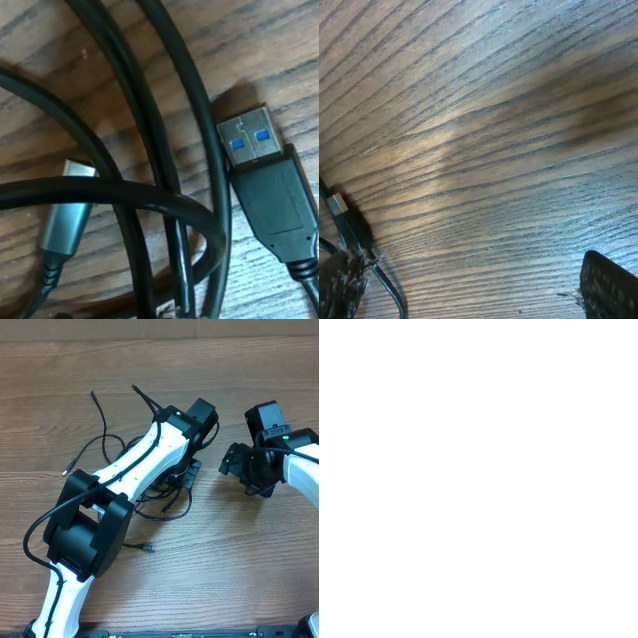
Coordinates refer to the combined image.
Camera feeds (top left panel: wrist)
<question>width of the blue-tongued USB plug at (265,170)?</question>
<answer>1.7 centimeters.</answer>
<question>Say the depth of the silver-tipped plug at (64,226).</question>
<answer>10.7 centimeters.</answer>
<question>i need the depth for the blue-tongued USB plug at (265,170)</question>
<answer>9.6 centimeters.</answer>
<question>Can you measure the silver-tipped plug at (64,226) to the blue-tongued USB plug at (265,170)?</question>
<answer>5.4 centimeters.</answer>
